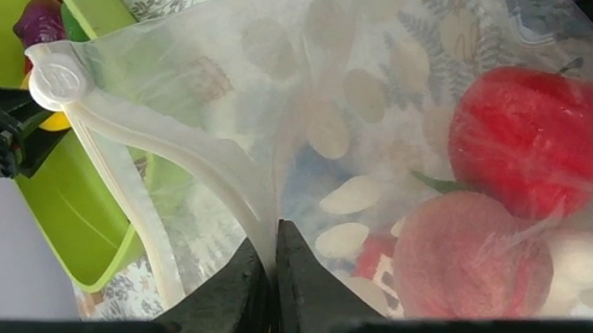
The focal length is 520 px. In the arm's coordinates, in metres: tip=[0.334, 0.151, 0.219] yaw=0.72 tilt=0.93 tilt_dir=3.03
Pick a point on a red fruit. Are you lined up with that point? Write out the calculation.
Red fruit: at (539, 121)
Where the gripper would land if lowered vertically: (480, 151)
Gap right in the picture ~ 0.023 m
Gap up in the picture ~ 0.016 m
Picture right, in the arm's axes = (cos(yaw), sin(yaw)) = (cos(0.72), sin(0.72)) = (0.752, 0.659)
Picture up, in the arm's axes = (-sin(yaw), cos(yaw)) = (-0.659, 0.752)
Move = gap right * picture right + gap up * picture up = 0.023 * (0.752, 0.659) + 0.016 * (-0.659, 0.752) = (0.007, 0.027) m
Target = tip + move = (0.334, 0.151) + (0.007, 0.027) = (0.341, 0.178) m
Distance to move = sqrt(0.007**2 + 0.027**2) = 0.028 m
Lined up (within 0.02 m)? 0.028 >= 0.02, so no
